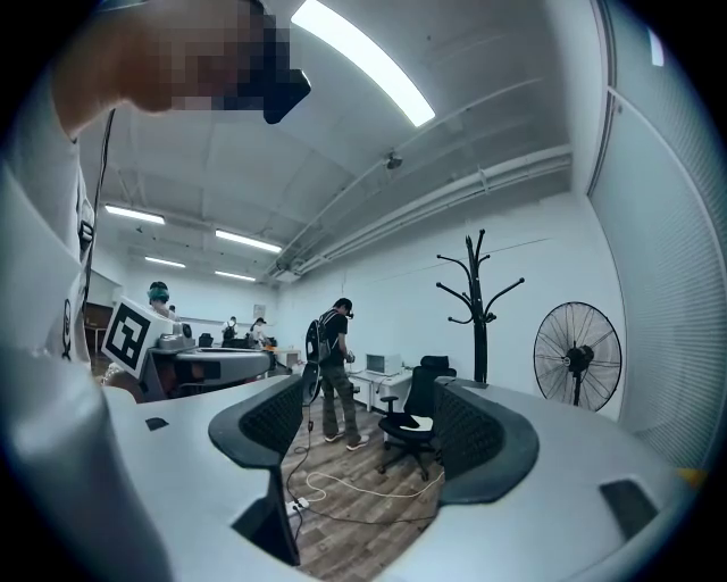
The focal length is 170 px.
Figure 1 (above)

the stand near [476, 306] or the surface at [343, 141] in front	The stand near [476, 306].
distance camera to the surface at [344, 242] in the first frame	268cm.
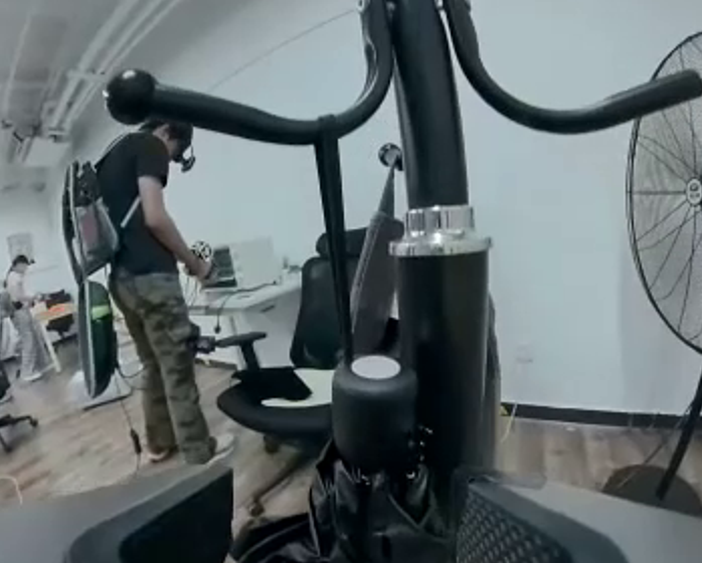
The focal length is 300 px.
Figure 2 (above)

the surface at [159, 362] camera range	111cm.
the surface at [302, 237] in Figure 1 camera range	385cm.
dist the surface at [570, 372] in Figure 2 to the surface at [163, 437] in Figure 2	204cm.
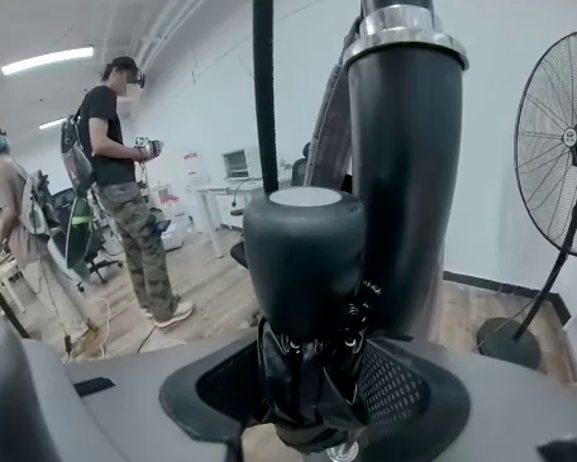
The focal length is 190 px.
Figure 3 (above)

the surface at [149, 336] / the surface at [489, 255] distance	241cm.
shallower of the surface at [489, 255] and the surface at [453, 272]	The surface at [489, 255].
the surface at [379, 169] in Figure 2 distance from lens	144cm.
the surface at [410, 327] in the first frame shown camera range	226cm.
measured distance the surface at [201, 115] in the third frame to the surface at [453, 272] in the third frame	320cm.
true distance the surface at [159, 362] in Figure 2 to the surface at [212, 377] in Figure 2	130cm.
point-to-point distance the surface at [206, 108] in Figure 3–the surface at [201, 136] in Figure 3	39cm.
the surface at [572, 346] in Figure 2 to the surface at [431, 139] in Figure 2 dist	141cm.
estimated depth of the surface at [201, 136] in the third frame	236cm.
